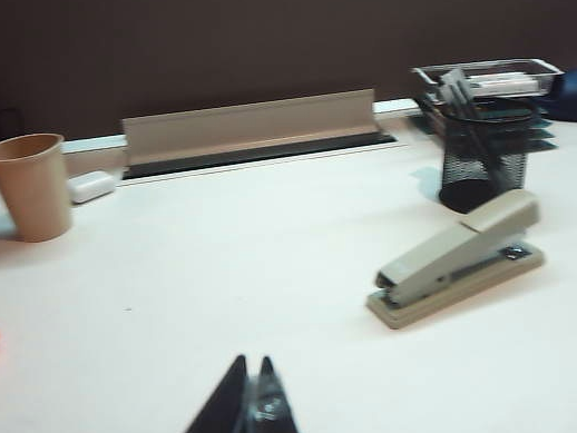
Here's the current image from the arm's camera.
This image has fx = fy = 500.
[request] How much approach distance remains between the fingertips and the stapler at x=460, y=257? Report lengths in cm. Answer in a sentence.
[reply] The stapler at x=460, y=257 lies ahead of the gripper tips, along the gripper axis, by 23.9 cm.
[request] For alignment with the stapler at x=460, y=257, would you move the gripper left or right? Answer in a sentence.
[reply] Compared with the jaws, the stapler at x=460, y=257 is off to the right.
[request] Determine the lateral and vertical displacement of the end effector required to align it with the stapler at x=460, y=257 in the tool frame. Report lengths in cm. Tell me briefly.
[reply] Move the gripper 12.7 cm right and 16.1 cm down.
